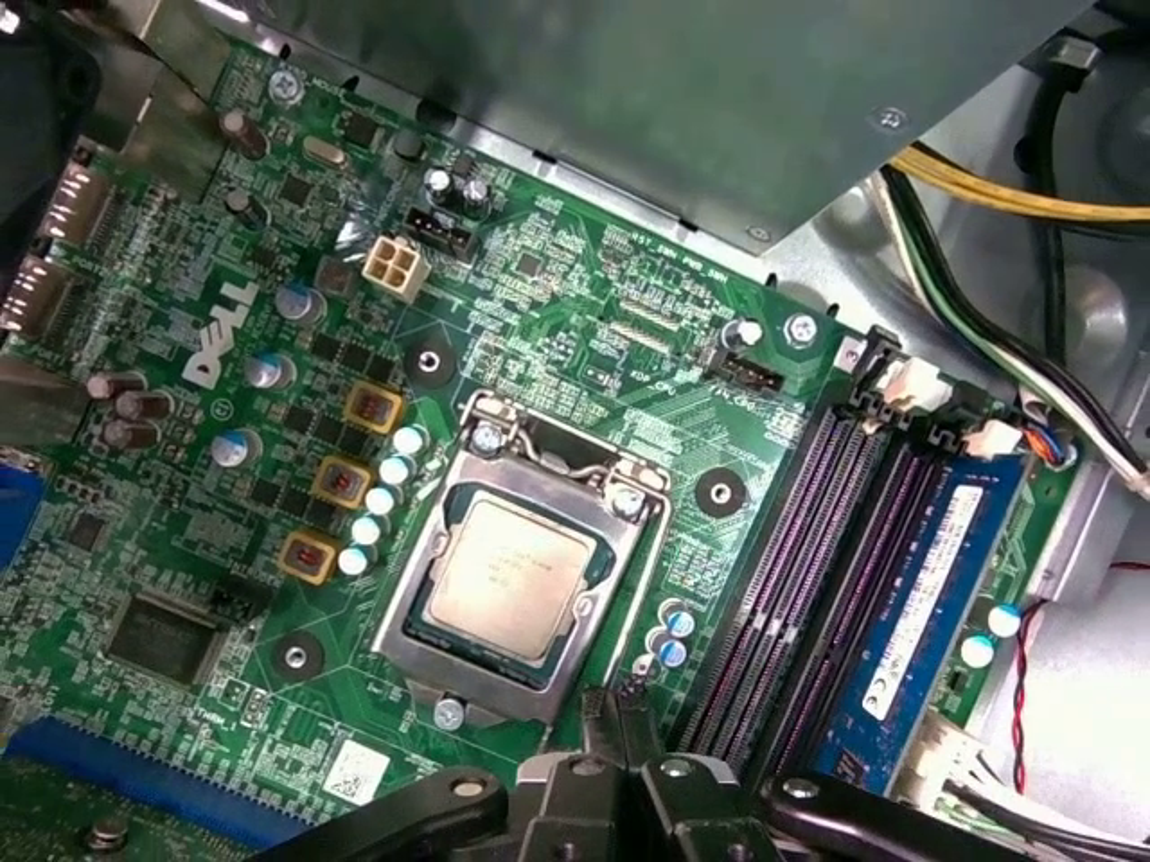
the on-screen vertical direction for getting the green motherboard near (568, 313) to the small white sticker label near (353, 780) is down
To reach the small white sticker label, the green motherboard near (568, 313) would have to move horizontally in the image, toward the left.
